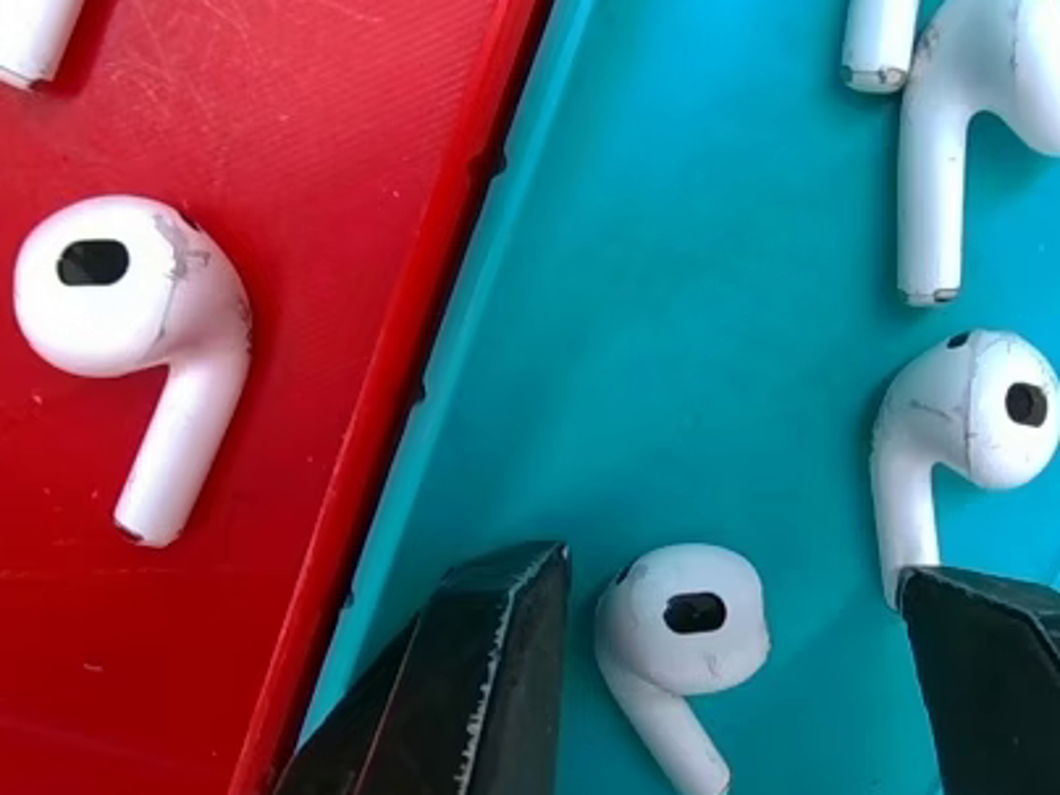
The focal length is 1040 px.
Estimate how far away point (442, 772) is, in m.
0.064
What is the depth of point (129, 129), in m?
0.089
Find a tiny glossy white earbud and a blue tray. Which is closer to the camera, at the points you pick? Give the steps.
Tiny glossy white earbud: pixel (127, 289), depth ≈ 8.2 cm
Blue tray: pixel (675, 339), depth ≈ 10.3 cm
Depths: 8.2 < 10.3
Closer to the camera: tiny glossy white earbud
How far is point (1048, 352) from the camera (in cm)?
11.5
